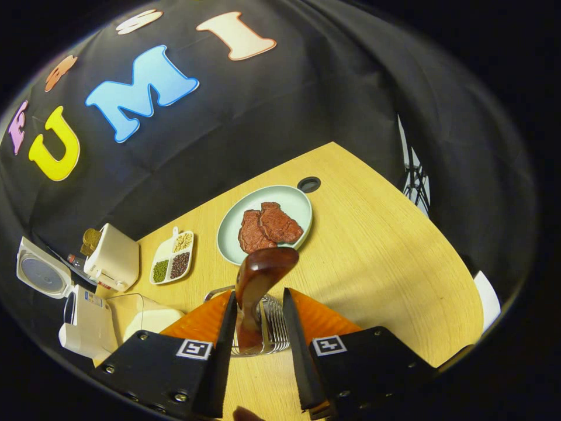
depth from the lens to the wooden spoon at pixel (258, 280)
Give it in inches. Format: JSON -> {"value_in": 3.8}
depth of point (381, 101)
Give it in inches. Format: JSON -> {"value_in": 17.6}
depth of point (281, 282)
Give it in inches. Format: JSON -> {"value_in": 10.9}
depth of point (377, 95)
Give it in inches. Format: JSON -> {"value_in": 17.2}
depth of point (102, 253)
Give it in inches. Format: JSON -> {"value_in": 12.7}
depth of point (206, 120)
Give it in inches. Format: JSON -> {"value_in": 19.2}
